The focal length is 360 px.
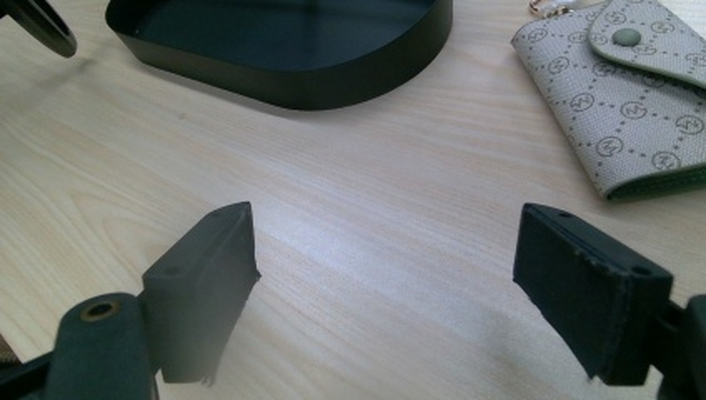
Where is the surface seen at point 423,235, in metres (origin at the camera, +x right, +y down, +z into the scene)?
(0.031, 0.016, 0.157)

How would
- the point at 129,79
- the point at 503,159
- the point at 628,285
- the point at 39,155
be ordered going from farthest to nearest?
1. the point at 129,79
2. the point at 39,155
3. the point at 503,159
4. the point at 628,285

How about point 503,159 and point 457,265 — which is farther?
point 503,159

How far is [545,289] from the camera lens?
87 mm

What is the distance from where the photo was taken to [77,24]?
0.37 m

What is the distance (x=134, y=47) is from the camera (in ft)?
0.91

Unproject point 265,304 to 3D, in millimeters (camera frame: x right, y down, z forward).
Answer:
(-38, 45, 156)

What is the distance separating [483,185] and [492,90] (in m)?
0.06

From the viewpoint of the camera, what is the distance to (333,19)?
25.8 cm

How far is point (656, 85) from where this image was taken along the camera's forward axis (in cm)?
14.3

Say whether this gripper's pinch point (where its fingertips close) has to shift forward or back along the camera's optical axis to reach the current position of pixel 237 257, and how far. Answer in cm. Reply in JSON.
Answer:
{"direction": "back", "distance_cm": 2.5}

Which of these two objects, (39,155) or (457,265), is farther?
(39,155)

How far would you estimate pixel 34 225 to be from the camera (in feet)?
0.72

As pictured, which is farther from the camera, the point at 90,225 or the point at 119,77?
the point at 119,77

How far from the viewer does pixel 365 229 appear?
16.5 cm

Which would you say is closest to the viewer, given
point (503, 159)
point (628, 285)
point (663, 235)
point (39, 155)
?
point (628, 285)

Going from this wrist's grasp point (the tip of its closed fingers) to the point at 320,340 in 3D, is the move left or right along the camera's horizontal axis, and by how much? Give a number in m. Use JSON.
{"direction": "left", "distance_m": 0.021}

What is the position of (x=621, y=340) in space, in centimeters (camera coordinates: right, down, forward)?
(5.0, 2.6, 6.6)

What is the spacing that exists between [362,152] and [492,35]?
109 mm

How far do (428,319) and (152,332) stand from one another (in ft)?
0.33

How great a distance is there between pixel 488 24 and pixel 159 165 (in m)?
0.22

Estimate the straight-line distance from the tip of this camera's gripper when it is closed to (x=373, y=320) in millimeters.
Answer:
51

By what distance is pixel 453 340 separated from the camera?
0.13 metres

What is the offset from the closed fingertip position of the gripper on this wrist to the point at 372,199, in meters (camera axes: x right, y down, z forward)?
(0.001, -0.007, 0.060)

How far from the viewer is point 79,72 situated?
31.3 centimetres

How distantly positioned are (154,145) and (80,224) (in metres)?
0.06

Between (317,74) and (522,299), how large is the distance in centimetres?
14.4
